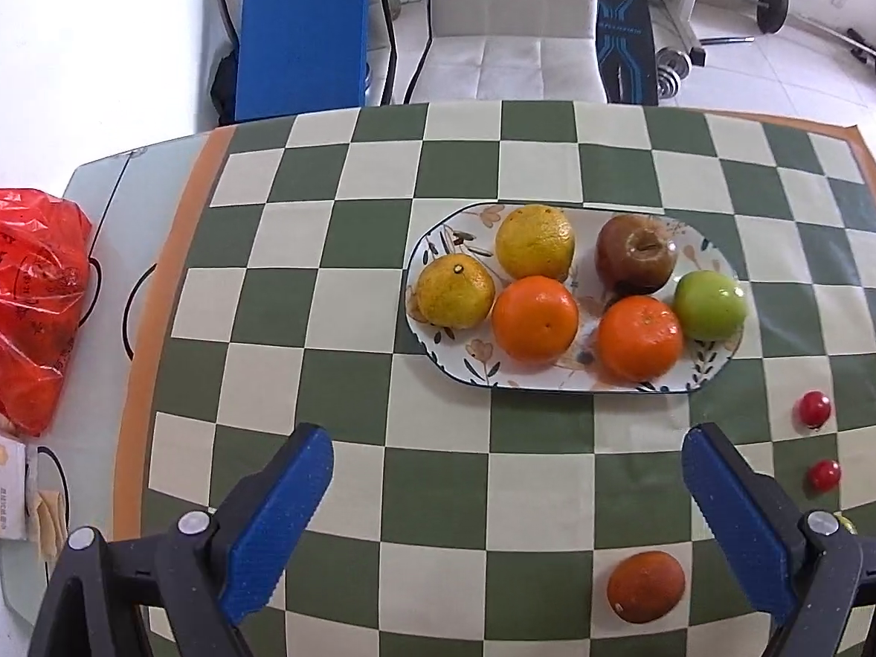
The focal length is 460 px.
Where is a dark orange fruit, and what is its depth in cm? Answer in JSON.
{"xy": [645, 585], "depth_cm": 24.2}
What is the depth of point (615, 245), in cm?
32.9
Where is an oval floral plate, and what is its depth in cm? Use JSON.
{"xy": [713, 367], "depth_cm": 32.6}
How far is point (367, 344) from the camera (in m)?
0.36
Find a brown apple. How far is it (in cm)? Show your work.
Pixel: (633, 251)
Endpoints: (595, 254), (677, 254)
Span in the image = 677 - 595 = 82 px
Physical span ≈ 6.3 cm
Distance = focal length · physical span / span in the image = 460 · 6.3 / 82 = 35.3 cm
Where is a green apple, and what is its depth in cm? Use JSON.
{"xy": [711, 304], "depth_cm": 31.3}
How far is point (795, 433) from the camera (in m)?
0.33
